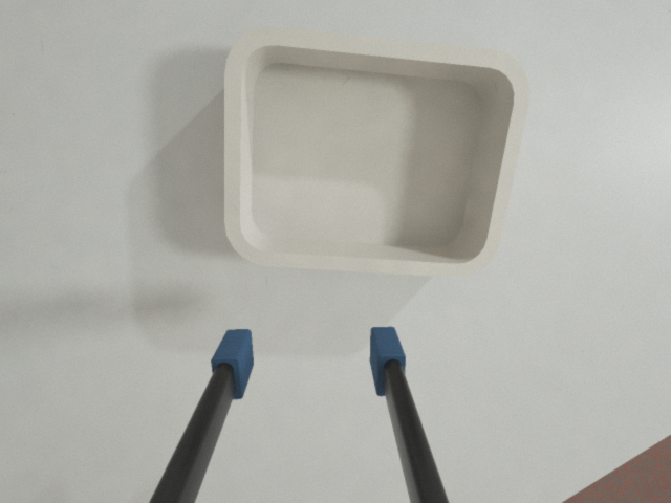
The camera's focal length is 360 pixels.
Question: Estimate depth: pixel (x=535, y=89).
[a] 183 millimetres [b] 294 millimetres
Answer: [a] 183 millimetres

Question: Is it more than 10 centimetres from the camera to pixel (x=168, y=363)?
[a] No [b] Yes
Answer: [b] Yes

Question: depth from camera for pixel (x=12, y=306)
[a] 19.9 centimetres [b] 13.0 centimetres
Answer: [a] 19.9 centimetres

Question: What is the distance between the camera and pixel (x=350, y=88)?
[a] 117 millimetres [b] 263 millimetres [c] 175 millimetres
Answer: [c] 175 millimetres

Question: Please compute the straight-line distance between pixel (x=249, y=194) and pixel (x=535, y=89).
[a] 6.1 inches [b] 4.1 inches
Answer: [a] 6.1 inches

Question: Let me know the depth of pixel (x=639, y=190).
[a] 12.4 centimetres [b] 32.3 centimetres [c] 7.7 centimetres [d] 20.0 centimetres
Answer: [d] 20.0 centimetres

